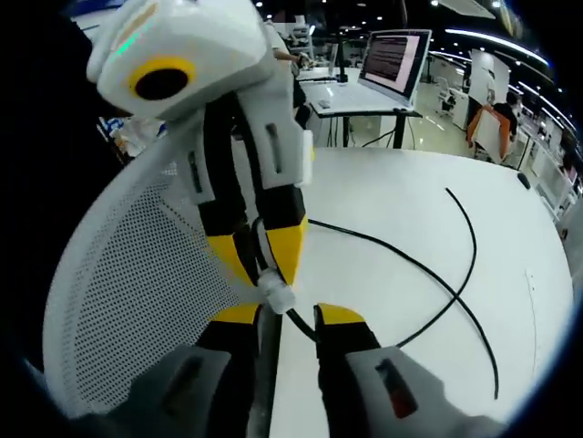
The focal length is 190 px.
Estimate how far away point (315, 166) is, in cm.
46.1
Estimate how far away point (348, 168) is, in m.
0.44
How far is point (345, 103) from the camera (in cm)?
40.1
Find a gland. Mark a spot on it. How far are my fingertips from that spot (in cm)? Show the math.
Where the fingertips would meet: pixel (298, 309), depth ≈ 12.5 cm
Gland: pixel (275, 294), depth ≈ 11.5 cm
Forward = object depth − fingertip depth = 11.5 − 12.5 = -1.0 cm
Right of the fingertips ≈ -1.5 cm
Down from the fingertips ≈ -1.6 cm
Straight-line distance = √(forward² + right² + down²) = √((-1.0)² + (-1.5)² + (-1.6)²) = 2.4 cm
